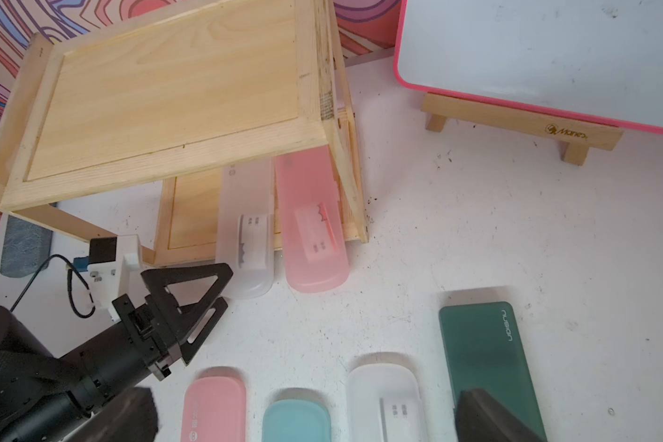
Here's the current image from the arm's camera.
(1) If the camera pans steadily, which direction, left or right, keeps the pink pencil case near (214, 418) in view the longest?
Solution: left
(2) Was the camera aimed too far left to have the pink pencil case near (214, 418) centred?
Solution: no
